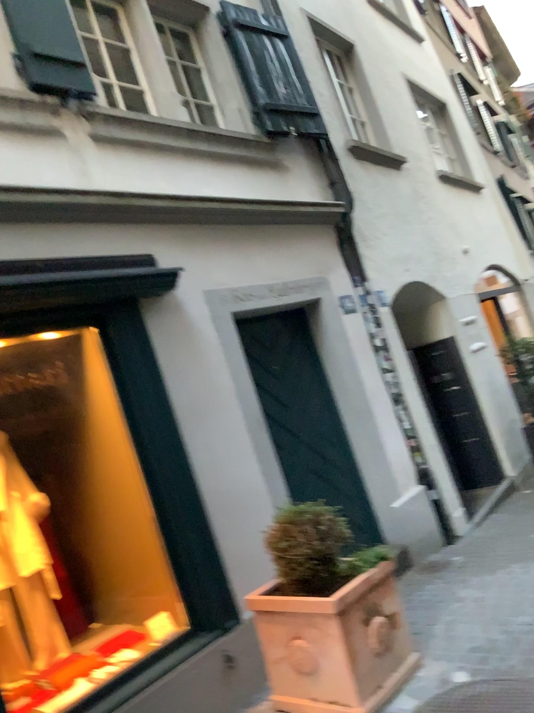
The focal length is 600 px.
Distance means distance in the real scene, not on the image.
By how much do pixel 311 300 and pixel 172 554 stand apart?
2.37 m

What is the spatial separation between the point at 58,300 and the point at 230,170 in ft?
6.36

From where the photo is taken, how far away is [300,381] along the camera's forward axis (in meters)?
4.65

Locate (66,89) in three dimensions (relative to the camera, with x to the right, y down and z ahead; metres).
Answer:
(-1.14, -1.49, 3.44)

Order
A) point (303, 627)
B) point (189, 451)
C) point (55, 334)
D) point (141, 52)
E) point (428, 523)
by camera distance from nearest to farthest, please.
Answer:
point (303, 627)
point (55, 334)
point (189, 451)
point (141, 52)
point (428, 523)

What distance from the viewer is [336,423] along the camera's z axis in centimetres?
478

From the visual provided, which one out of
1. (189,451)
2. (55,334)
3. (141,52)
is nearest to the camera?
(55,334)

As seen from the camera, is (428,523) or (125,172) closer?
(125,172)

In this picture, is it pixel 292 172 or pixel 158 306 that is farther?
pixel 292 172

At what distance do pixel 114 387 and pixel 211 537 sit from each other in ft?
3.28

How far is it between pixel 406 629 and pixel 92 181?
123 inches

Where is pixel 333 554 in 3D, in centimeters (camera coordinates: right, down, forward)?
(35, 104, 304)

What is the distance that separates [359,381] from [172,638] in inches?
94.9

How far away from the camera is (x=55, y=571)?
339cm

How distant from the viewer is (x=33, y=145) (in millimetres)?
3215

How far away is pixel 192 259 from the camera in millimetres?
3836

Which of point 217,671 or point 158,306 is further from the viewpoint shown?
point 158,306

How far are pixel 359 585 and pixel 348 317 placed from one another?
2.57 metres

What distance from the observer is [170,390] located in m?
3.43

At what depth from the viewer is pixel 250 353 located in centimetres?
442

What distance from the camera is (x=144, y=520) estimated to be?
3777 mm

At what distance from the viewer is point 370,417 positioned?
4797 millimetres

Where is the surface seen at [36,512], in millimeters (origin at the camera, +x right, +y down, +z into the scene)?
(-1290, 919, 3357)
